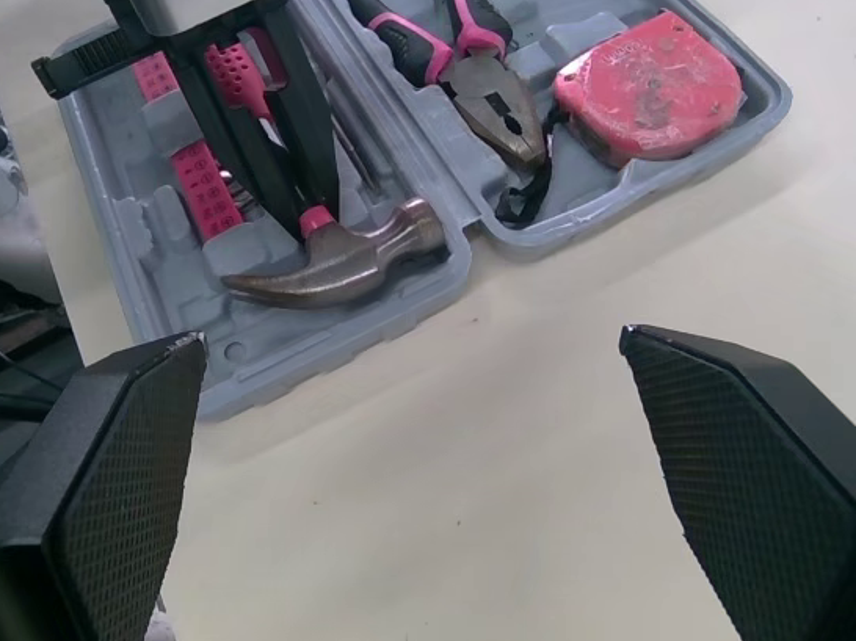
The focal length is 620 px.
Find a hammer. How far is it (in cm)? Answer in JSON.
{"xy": [340, 262], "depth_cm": 21.9}
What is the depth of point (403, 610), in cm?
18.5
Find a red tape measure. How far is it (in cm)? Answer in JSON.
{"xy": [645, 86], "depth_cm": 22.7}
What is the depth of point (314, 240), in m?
0.213
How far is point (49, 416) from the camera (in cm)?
6.9
